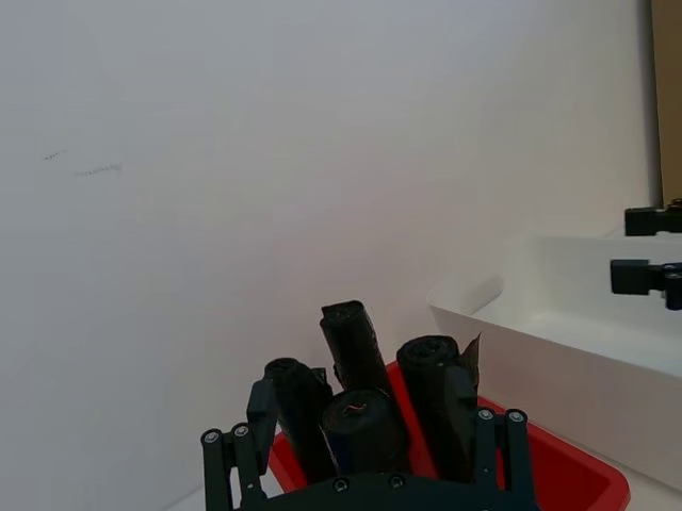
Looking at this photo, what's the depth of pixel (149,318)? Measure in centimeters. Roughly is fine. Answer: 42 centimeters
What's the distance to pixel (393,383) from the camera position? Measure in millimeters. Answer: 444 millimeters
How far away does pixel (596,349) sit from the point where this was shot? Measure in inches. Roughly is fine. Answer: 19 inches
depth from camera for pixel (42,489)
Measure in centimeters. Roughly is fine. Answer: 39 centimeters
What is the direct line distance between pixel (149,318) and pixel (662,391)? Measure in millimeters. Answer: 439 millimeters
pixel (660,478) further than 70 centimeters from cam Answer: Nope
